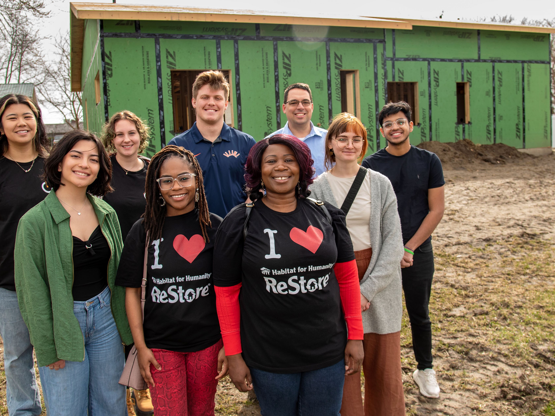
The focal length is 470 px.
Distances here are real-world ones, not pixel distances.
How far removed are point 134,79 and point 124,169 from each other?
27.6ft

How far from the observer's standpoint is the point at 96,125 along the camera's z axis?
1277 centimetres

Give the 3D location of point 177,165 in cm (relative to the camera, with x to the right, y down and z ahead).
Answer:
(-48, -20, 224)

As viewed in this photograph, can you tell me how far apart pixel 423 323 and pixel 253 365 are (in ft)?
5.20

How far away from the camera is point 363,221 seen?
8.28ft

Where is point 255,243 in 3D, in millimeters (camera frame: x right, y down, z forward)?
(-92, 152, 1980)

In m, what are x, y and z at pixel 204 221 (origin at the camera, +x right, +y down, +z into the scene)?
(-0.35, 0.06, 2.22)

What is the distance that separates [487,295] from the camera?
5.09m

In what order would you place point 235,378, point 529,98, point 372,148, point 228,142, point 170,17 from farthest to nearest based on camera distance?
point 529,98 → point 372,148 → point 170,17 → point 228,142 → point 235,378

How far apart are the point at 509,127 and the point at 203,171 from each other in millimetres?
16270

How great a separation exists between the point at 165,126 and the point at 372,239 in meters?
9.35

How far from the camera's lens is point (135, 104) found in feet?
35.3

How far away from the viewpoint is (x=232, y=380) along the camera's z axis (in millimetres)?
1992

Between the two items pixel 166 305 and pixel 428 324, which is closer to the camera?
pixel 166 305

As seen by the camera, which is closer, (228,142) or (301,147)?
(301,147)

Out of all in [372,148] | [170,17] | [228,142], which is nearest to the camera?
[228,142]

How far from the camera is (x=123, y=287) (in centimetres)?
221

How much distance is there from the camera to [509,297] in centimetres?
499

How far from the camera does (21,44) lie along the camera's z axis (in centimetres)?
2647

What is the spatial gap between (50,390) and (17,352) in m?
0.53

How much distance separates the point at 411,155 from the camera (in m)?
3.15

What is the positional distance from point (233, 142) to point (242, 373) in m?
1.63
